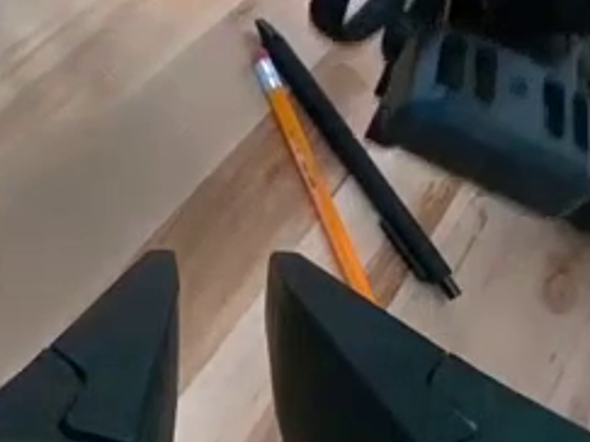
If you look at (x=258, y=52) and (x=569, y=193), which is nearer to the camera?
(x=569, y=193)

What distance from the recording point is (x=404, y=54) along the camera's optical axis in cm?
23.8

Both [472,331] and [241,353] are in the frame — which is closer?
[241,353]

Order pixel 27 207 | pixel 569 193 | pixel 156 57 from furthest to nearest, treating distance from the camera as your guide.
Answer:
pixel 156 57 → pixel 27 207 → pixel 569 193

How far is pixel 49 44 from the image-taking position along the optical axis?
0.973 ft

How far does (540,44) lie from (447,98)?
0.048m

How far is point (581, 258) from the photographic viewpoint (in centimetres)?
41.7

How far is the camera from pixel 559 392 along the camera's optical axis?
1.209 ft

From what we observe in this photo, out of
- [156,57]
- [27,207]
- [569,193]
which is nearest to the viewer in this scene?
[569,193]

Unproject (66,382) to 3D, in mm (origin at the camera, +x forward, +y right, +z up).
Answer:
(68, -20, -14)

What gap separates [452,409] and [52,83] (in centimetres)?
25.6

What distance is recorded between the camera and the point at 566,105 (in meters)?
0.243

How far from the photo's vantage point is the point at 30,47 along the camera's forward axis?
0.959 feet

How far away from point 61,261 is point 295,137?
0.122 m

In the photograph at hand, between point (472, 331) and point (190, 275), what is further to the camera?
point (472, 331)

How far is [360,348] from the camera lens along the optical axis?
0.257 feet

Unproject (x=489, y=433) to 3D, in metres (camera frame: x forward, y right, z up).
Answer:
(0.064, 0.014, -0.016)

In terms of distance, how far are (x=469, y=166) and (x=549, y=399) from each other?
0.555ft

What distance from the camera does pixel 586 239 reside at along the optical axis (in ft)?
1.393

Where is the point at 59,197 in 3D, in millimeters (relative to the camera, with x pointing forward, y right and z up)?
(273, -85, 8)

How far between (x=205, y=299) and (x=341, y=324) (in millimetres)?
209

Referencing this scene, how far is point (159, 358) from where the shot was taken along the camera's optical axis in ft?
0.252

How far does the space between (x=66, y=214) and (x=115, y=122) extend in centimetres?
4.7
